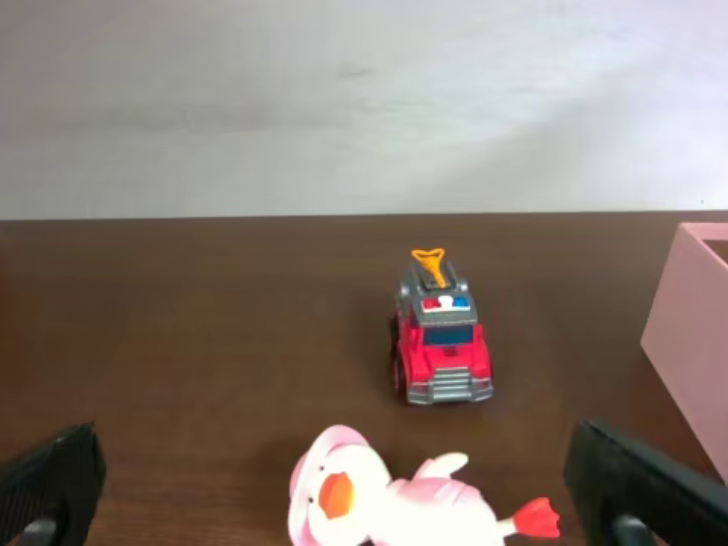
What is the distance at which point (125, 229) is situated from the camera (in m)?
0.621

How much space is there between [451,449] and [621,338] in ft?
0.601

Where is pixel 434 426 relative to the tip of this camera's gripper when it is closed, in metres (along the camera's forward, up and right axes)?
(0.228, -0.066, 0.051)

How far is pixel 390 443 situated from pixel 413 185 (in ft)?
1.218

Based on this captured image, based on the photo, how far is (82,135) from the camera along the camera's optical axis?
600mm

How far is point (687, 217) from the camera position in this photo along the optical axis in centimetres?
59.1

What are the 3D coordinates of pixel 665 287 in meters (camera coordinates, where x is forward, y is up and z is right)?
(0.350, -0.010, 0.208)

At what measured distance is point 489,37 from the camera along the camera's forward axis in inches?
20.77

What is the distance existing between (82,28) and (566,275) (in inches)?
23.22

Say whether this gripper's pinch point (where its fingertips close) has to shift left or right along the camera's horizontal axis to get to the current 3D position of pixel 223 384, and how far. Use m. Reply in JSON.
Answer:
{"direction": "left", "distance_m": 0.100}

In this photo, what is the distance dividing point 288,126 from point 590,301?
37.9 cm

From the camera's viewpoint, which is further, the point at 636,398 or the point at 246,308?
the point at 246,308

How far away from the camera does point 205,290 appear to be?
48.2 centimetres

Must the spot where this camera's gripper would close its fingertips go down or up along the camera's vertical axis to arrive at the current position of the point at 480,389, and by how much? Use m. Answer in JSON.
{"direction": "down", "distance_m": 0.041}

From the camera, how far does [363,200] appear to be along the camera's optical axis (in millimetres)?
625

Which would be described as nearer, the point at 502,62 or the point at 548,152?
the point at 502,62

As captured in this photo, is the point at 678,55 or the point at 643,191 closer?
the point at 678,55

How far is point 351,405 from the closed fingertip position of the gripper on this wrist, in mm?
254

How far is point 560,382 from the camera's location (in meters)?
0.356

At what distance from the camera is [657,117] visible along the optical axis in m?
0.559

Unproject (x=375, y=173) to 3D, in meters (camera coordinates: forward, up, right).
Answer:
(0.607, 0.122, 0.013)

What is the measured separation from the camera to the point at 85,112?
0.587 meters

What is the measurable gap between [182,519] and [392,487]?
0.121 metres

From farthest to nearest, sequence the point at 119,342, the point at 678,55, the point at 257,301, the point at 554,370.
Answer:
the point at 678,55, the point at 257,301, the point at 119,342, the point at 554,370

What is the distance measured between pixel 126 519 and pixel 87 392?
0.420 ft

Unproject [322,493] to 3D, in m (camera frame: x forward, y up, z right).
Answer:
(0.229, -0.103, -0.020)

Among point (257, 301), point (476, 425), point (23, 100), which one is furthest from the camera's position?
point (23, 100)
